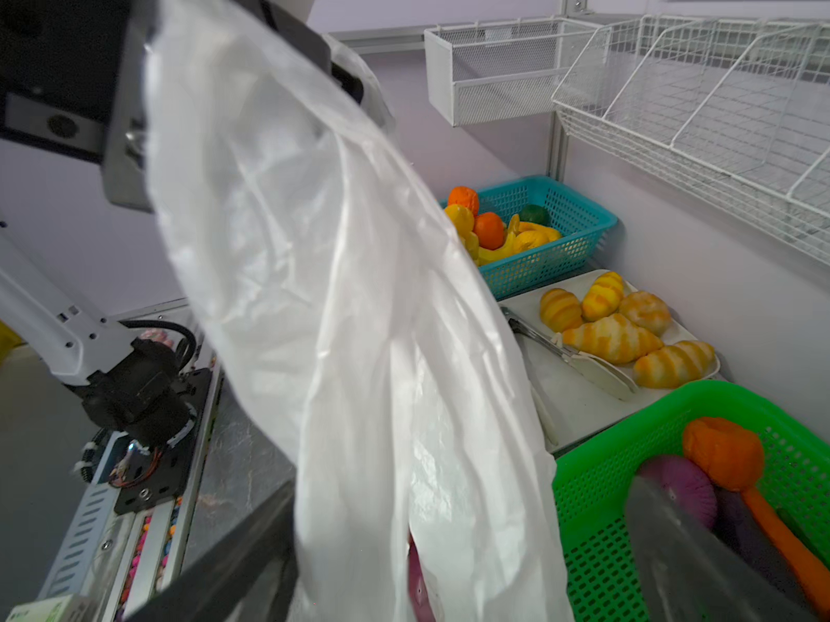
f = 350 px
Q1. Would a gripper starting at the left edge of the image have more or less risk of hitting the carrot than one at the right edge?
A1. Less

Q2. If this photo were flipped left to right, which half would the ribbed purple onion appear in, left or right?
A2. Left

